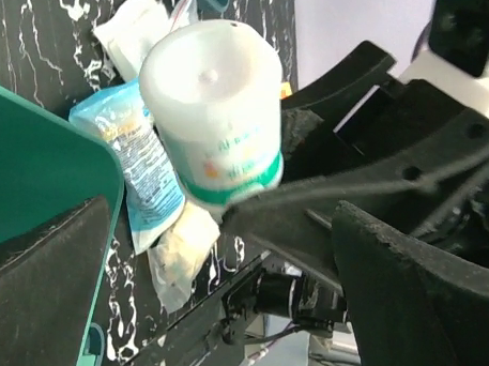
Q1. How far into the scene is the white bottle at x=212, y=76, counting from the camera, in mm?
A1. 129 millimetres.

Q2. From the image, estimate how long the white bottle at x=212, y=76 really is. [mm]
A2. 64 millimetres.

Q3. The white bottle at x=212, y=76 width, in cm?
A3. 4.1 centimetres.

